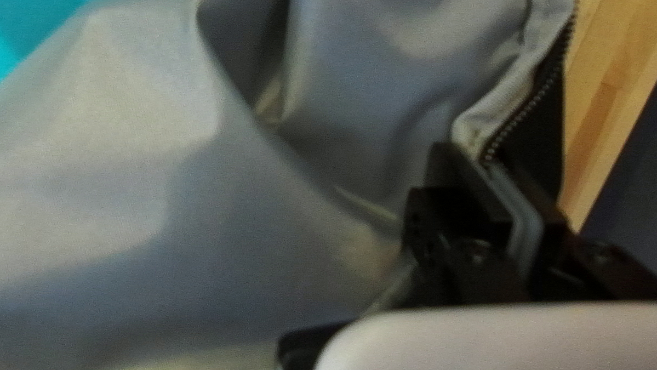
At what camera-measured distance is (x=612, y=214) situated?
512mm

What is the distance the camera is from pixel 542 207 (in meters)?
0.131

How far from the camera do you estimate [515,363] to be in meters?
0.084

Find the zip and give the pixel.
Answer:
(530,106)

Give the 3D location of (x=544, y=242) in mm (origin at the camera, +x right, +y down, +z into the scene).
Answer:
(44, 12, 127)

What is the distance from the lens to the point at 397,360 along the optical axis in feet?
0.278

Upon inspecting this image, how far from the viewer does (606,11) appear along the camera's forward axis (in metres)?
0.370

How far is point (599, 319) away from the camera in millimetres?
95

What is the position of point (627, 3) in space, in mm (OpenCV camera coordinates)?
(176, -109, 375)

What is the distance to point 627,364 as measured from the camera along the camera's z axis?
84 millimetres

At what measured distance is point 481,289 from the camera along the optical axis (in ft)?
0.376

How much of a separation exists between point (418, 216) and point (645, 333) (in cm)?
6.3
